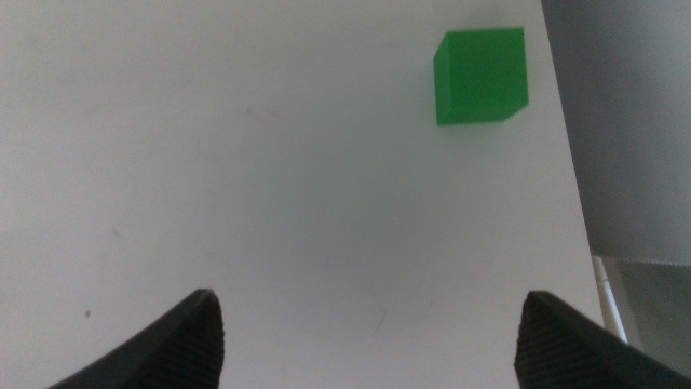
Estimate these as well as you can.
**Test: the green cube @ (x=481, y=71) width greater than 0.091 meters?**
No

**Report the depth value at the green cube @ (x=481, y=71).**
Depth: 31 centimeters.

